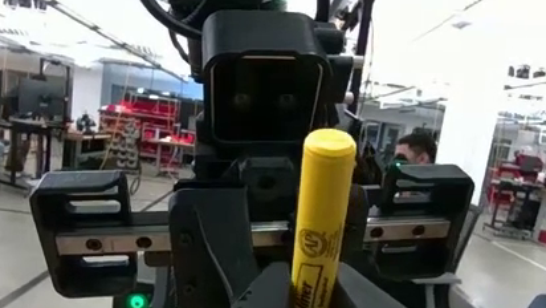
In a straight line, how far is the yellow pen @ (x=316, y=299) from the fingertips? 1.7 centimetres
